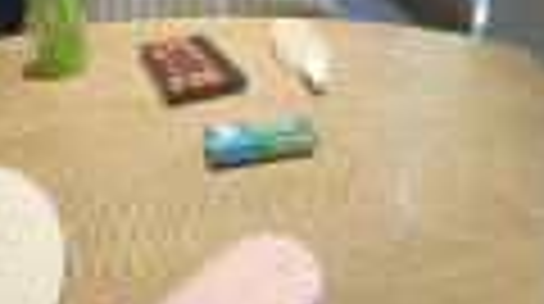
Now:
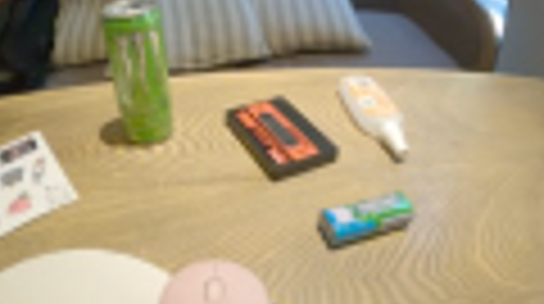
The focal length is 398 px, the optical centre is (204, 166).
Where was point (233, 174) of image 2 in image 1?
[132, 101]
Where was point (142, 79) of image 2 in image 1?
[52, 11]
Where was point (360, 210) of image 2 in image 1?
[248, 129]
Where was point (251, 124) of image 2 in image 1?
[161, 56]
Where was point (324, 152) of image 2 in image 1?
[229, 80]
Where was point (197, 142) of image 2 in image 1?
[106, 75]
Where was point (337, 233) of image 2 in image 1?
[219, 152]
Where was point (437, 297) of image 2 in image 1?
[336, 231]
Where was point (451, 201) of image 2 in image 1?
[374, 136]
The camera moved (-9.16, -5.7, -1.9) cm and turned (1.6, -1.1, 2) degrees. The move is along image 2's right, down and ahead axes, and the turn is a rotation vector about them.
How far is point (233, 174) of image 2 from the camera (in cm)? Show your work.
In image 1: (132, 101)
Lens distortion: small
Without the rotation = (132, 101) rotated by (-1.6, 1.1, -2) degrees = (138, 115)
Shift in x = 138 - 233 = -95 px
Pixels from centre = 138 - 204 = -66 px
Depth = (focal length * move right - pixels from centre * move ahead) / shift = (398 * (-9.16) - (-66) * (-1.9)) / (-95) = (-3645.68 - 125.4) / (-95) = -3771.08 / (-95) = 39.7 cm
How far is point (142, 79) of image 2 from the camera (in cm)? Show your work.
In image 1: (52, 11)
Lens distortion: too large to triangulate
Depth ~ 38.0 cm
